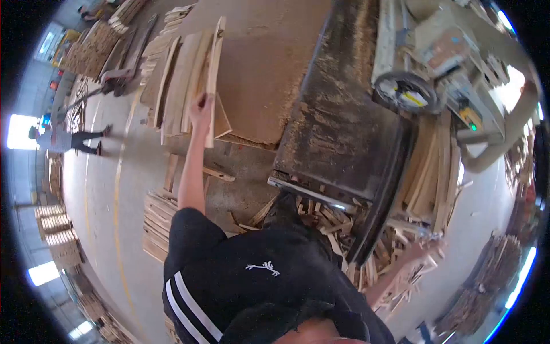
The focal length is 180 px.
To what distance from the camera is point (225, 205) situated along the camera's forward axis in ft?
4.828

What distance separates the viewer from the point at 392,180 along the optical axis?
1.772 feet

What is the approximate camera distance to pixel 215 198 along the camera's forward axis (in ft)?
4.895

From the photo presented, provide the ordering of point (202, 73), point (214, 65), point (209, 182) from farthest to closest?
point (209, 182) > point (202, 73) > point (214, 65)

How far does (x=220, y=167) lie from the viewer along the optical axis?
1.448 metres

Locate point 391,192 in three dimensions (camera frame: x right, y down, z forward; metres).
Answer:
(0.409, 0.098, 0.538)

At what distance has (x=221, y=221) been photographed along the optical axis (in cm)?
139.8

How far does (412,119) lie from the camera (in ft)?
1.740

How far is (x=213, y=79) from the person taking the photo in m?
0.479

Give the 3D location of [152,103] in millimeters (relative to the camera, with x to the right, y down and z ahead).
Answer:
(-604, -296, 641)

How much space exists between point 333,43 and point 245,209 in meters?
1.381

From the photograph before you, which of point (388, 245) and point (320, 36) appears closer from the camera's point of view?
point (320, 36)

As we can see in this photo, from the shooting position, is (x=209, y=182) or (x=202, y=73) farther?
(x=209, y=182)

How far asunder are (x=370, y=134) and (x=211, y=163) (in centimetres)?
125.1

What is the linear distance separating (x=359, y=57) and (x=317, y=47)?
0.589 feet

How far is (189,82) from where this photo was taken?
1.786ft

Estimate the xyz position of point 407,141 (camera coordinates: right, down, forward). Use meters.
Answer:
(0.485, -0.087, 0.528)

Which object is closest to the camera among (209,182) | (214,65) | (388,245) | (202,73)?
(214,65)

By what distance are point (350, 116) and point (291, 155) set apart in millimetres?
261

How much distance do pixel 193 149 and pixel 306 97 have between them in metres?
0.415

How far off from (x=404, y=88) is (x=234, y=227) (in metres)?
1.428

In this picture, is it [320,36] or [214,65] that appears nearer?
[214,65]

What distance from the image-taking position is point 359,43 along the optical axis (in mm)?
563
